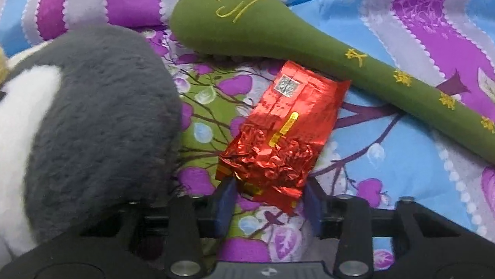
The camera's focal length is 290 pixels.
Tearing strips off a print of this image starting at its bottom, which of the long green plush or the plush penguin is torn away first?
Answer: The plush penguin
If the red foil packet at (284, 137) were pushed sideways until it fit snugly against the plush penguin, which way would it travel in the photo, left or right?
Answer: Left
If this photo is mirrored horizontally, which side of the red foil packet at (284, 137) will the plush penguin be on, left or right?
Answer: Right
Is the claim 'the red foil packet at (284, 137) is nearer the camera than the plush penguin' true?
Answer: No
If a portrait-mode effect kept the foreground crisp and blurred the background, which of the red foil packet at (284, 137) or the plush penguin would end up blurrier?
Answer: The red foil packet
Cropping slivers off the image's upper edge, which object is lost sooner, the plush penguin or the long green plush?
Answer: The long green plush
